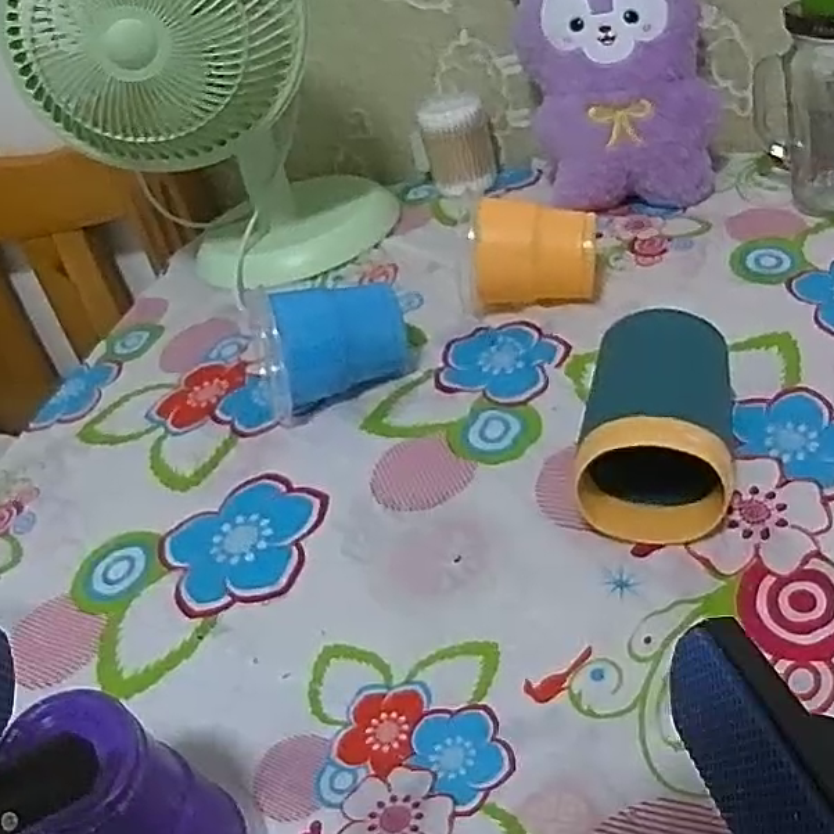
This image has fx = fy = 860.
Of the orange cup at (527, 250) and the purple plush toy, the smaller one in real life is the orange cup.
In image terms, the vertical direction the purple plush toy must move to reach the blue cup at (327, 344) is down.
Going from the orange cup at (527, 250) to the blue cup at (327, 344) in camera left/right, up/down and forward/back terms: 0.12 m left, 0.06 m down and 0.02 m back.
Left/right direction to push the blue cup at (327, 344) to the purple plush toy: right.
